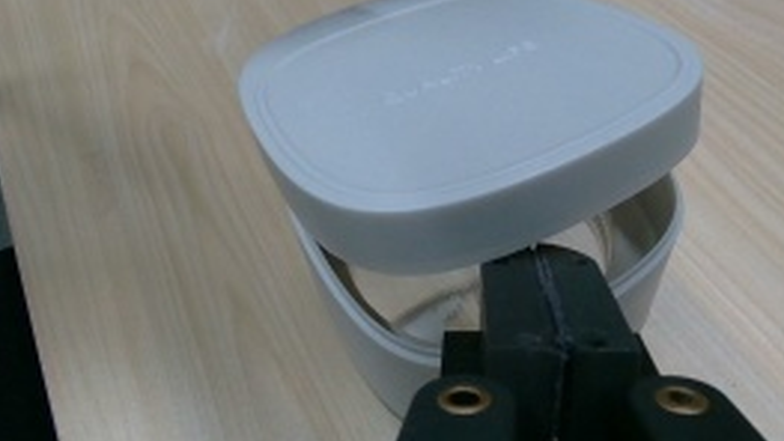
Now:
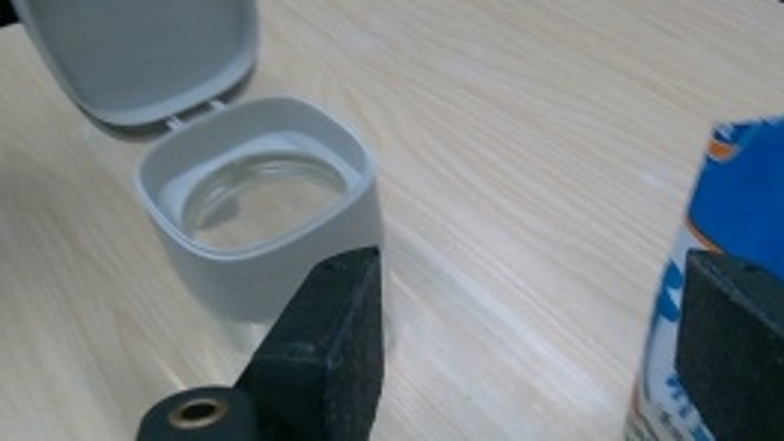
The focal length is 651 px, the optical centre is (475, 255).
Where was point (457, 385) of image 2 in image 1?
out of view
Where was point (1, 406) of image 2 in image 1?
[88, 414]
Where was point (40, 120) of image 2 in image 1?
[170, 22]
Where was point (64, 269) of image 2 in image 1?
[179, 229]
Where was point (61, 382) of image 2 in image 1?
[161, 393]
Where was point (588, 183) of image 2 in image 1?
out of view
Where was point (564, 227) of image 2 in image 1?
out of view
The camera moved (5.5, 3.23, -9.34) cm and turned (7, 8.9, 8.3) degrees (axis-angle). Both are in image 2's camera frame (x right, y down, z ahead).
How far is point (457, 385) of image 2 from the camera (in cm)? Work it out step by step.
Same point in image 1: out of view, so can't triangulate
Depth ≈ 28.7 cm
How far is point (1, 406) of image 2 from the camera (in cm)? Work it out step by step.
Same point in image 1: (88, 414)
Lens distortion: small
With the camera's turn undone = (88, 414) rotated by (-7, -8.9, -8.3) degrees = (-48, 598)
Disparity in y = 598 - 406 = 192 px
Pixels from centre = 598 - 255 = 343 px
Depth = (focal length * move down - pixels from centre * move ahead) / disparity = (651 * 3.23 - 343 * (-9.34)) / 192 = (2102.73 - (-3203.62)) / 192 = 5306.35 / 192 = 27.6 cm
